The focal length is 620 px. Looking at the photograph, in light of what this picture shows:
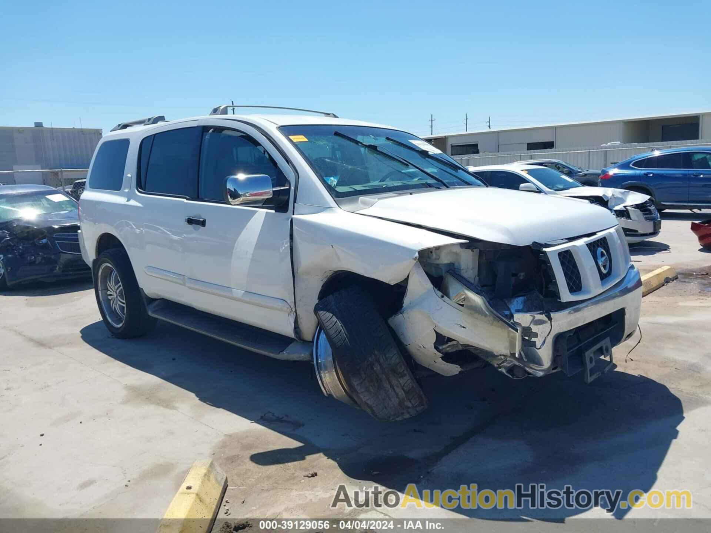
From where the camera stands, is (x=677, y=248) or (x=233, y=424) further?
(x=677, y=248)

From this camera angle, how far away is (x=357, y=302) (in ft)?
11.9

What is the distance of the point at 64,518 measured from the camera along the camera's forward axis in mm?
3217

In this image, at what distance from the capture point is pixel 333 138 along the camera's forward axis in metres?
4.60

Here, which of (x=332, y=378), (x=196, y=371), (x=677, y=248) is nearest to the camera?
(x=332, y=378)

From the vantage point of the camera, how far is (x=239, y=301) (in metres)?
4.52

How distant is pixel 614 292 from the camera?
372 centimetres

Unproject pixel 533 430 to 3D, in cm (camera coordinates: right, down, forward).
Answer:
(112, 104, 389)

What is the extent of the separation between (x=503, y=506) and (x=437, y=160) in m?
2.88

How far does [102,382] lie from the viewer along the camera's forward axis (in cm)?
512

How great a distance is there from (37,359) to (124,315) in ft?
2.85

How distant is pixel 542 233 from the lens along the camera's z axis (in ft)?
11.4

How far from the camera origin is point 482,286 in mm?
3486

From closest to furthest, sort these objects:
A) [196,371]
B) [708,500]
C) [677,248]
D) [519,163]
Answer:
[708,500], [196,371], [677,248], [519,163]

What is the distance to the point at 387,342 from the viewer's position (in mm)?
3492

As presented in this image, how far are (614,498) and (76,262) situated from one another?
836 cm

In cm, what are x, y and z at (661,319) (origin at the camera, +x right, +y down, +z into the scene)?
(305, 53, 614)

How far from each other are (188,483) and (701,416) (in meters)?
3.19

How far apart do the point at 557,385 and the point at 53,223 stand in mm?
7789

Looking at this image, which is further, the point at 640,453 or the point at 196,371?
the point at 196,371

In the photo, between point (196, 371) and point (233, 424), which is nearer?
point (233, 424)

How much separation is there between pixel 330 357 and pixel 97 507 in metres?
1.49

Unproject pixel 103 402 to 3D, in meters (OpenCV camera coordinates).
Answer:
(-1.92, 1.04, 4.70)
